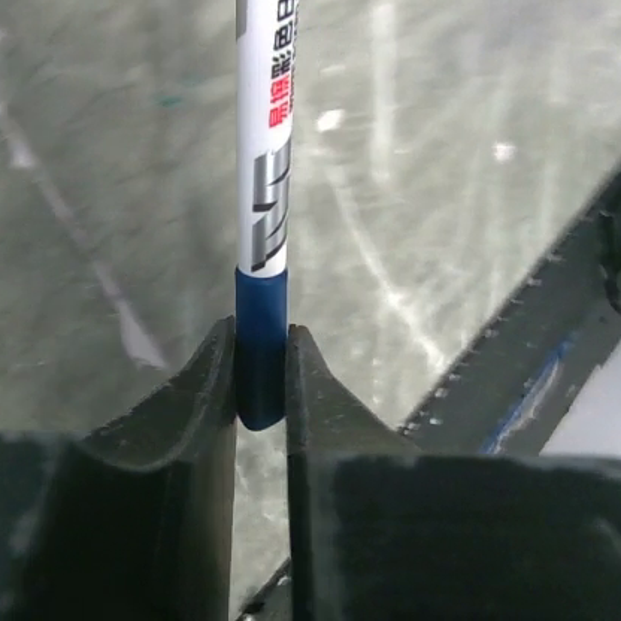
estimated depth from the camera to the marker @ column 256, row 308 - 120mm.
